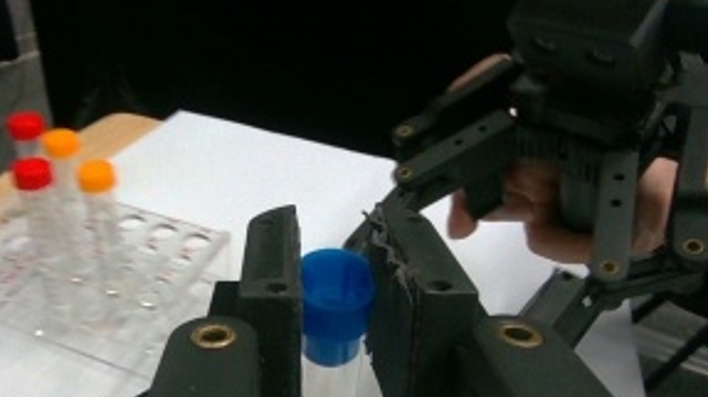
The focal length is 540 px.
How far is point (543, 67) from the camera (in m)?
0.20
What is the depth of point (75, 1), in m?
1.31
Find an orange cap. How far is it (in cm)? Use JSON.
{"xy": [97, 176], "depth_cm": 30.1}
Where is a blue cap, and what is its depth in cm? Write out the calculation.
Position in the image: (336, 270)
Edge pixels: (336, 250), (336, 363)
Span in the image = 363 - 250 = 113 px
True span: about 2.1 cm
Depth = focal length * true span / span in the image = 540 * 2.1 / 113 = 10.0 cm
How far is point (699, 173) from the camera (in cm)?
16.5
